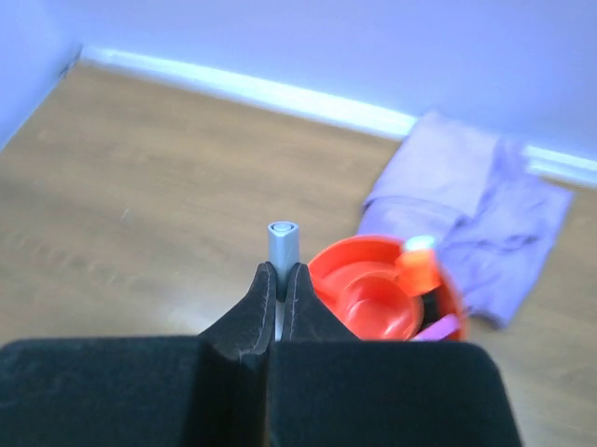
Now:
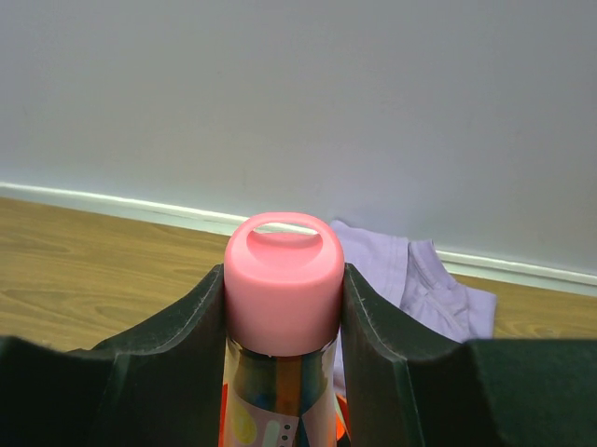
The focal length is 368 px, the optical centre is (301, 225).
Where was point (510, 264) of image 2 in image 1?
[595, 164]
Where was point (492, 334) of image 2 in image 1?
[561, 226]
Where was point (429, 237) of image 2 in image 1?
[519, 132]
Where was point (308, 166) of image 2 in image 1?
[414, 57]
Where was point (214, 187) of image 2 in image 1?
[315, 72]
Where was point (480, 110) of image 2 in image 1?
out of view
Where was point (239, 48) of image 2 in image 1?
out of view
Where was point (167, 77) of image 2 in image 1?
out of view
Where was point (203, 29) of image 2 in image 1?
out of view
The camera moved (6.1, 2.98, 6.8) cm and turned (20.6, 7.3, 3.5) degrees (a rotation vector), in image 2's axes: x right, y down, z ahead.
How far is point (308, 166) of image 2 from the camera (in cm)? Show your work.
In image 1: (414, 57)
Lens distortion: small
Without the rotation = (414, 57) rotated by (-20.6, -7.3, -3.5) degrees = (351, 198)
Shift in x = 351 - 308 = 43 px
Pixels from centre = 351 - 301 = 50 px
Depth = (focal length · move right - pixels from centre · move ahead) / shift = (368 · 6.1 - 50 · 6.8) / 43 = (2244.8 - 340) / 43 = 1904.8 / 43 = 44.3 cm
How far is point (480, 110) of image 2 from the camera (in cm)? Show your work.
In image 1: out of view, so can't triangulate
Estimated depth ≈ 34.4 cm
